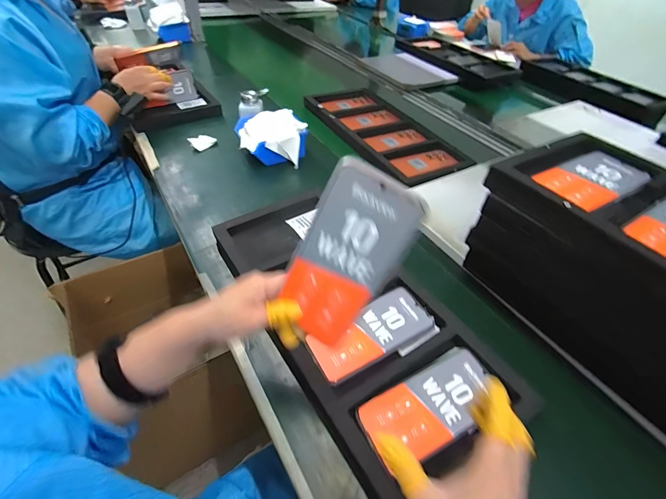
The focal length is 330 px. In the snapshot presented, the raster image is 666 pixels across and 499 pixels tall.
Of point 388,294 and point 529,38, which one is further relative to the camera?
point 529,38

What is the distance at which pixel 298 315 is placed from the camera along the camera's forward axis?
32.0 centimetres

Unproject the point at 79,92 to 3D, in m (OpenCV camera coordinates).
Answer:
(-0.561, -0.347, 0.735)

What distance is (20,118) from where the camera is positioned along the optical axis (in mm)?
595

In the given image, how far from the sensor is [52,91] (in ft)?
2.047

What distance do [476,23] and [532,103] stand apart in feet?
2.107

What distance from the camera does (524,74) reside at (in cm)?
123.8

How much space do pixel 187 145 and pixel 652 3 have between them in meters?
2.433

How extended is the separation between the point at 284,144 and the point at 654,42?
7.469 feet

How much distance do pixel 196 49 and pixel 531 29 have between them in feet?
4.774

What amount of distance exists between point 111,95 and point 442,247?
0.796 meters

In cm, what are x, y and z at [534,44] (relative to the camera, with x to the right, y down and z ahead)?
(91.4, -93.3, 151.0)

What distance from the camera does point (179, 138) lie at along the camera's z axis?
790 millimetres

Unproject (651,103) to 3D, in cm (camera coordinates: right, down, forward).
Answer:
(104.2, -47.7, 108.8)

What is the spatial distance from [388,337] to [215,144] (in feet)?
2.053

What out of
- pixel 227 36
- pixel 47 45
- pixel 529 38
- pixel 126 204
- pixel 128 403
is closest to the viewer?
pixel 128 403

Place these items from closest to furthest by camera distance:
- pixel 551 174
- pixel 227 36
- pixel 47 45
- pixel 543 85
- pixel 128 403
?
pixel 128 403, pixel 551 174, pixel 47 45, pixel 543 85, pixel 227 36

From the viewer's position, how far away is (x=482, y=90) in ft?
3.900

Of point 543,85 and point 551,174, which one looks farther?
point 543,85

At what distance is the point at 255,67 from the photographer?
1.811 meters

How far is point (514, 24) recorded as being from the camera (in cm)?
154.9

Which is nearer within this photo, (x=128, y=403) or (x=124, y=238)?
(x=128, y=403)

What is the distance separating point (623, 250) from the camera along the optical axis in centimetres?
32.9
